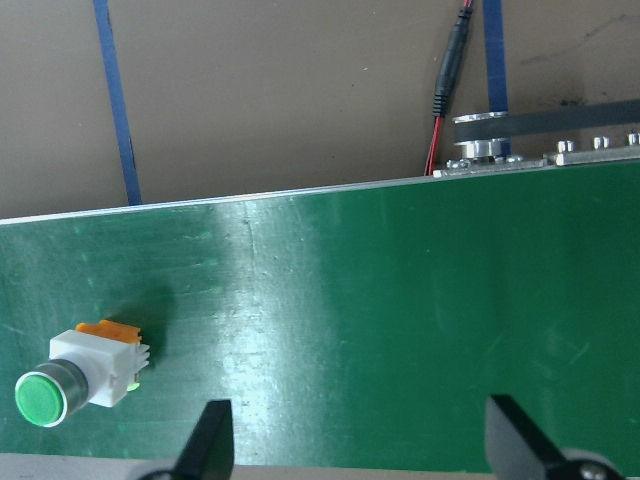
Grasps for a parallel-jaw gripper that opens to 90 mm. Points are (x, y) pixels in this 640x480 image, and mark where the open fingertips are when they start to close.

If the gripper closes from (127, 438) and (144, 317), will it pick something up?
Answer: No

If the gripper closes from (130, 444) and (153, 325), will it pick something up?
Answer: No

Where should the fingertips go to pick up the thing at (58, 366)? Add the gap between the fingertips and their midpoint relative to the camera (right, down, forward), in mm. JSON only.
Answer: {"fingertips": [[86, 427], [103, 309]], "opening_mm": 73, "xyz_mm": [-125, 71, 251]}

